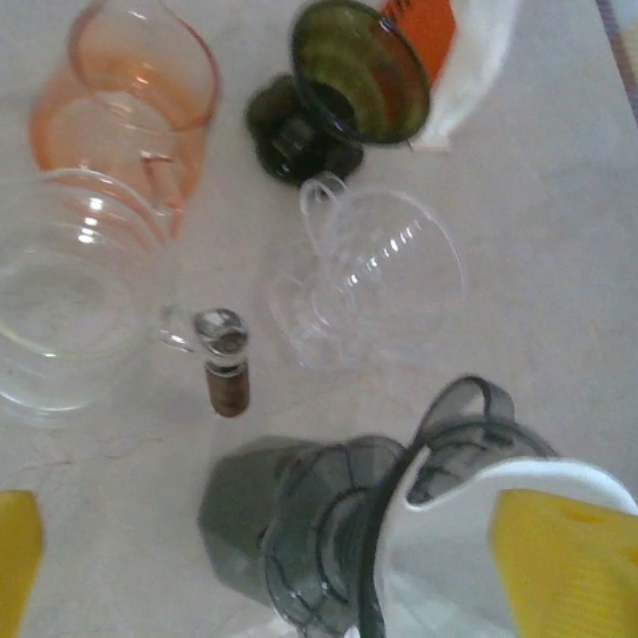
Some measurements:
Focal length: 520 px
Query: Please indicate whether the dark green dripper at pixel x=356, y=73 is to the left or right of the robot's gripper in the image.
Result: right
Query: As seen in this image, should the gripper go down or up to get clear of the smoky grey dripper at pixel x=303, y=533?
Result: up
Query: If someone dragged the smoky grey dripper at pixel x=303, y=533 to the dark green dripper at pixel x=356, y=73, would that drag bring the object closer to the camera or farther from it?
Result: farther
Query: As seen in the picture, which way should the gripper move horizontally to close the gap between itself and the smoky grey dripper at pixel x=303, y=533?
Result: right
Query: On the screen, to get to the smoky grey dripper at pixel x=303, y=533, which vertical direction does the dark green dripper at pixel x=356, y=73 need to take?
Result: down
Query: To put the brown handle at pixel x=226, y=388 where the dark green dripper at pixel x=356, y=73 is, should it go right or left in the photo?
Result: right
